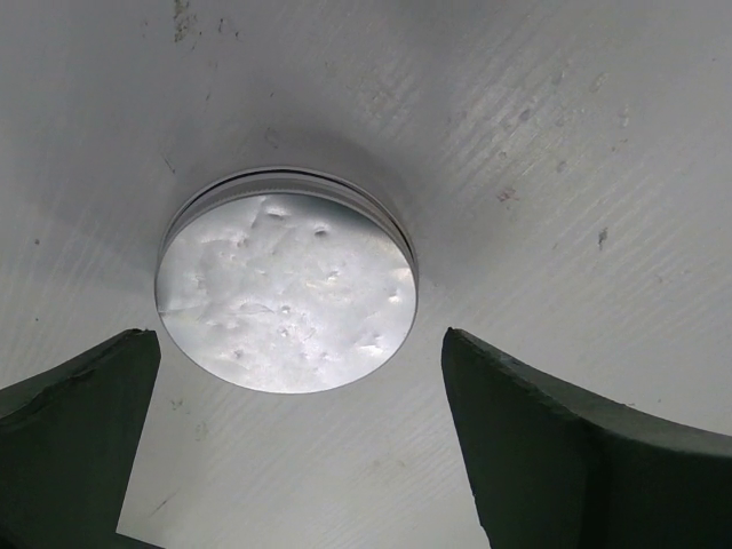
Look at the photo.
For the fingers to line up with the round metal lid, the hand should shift 3 mm to the left.
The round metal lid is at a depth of 155 mm.
